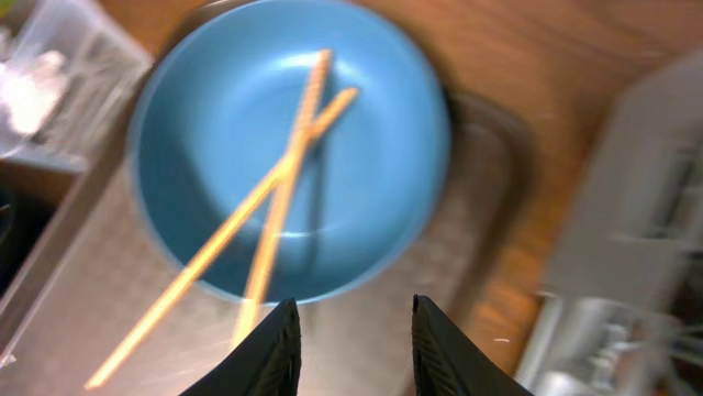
If I poke the blue plate at pixel (x=221, y=94) on its right side, will it slide toward the centre of the photo?
no
Swinging the camera left or right would put the blue plate at pixel (x=221, y=94) farther from the centre of view. Which is it?
right
